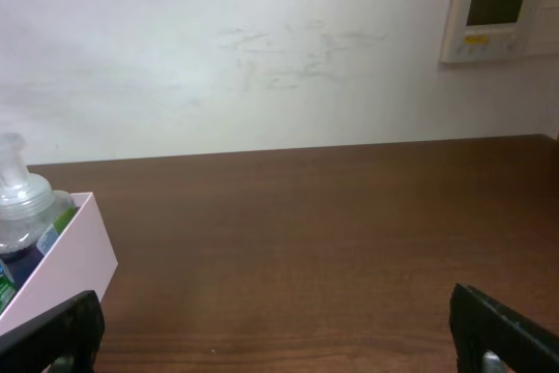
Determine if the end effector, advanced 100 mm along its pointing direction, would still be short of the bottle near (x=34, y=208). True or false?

True

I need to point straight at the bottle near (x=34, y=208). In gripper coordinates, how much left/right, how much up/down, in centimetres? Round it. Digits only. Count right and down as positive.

[-18, 5]

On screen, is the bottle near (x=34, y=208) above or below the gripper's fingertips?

Above

